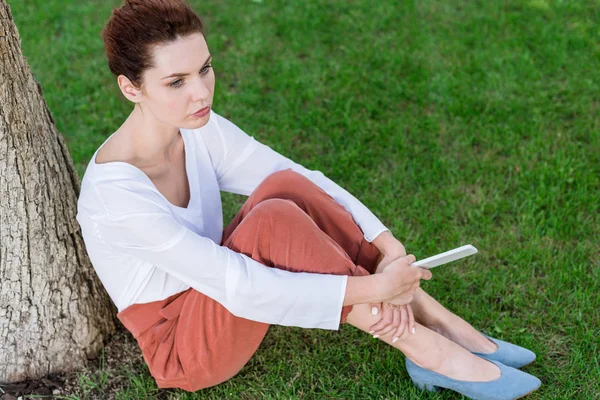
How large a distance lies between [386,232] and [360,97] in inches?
79.7

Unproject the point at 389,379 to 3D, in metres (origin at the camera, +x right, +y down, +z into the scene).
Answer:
(0.36, 0.73, 2.96)

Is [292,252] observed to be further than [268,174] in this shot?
No

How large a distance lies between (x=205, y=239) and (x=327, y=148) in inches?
80.3

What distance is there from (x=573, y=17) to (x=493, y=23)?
0.59 m

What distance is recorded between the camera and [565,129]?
4.38 meters

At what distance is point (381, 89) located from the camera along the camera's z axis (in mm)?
4777

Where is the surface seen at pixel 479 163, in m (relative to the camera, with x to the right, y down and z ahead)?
(1.02, -0.21, 4.16)

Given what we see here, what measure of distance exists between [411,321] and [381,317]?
15 centimetres

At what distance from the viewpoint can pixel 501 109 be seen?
452cm

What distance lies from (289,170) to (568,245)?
157 cm

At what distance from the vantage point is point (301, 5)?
18.3ft

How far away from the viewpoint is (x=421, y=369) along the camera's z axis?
2793mm

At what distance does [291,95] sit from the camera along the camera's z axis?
4730 millimetres

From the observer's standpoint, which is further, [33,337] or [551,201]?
[551,201]

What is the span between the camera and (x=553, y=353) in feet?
10.0

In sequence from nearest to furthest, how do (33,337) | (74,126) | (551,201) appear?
1. (33,337)
2. (551,201)
3. (74,126)

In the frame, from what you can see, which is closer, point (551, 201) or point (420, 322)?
point (420, 322)

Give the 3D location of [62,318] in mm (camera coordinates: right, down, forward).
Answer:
(-956, 477, 2945)

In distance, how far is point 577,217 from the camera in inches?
147

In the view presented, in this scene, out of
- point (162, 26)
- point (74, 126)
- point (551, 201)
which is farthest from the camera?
point (74, 126)

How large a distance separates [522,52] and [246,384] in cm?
318

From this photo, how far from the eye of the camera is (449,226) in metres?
3.76
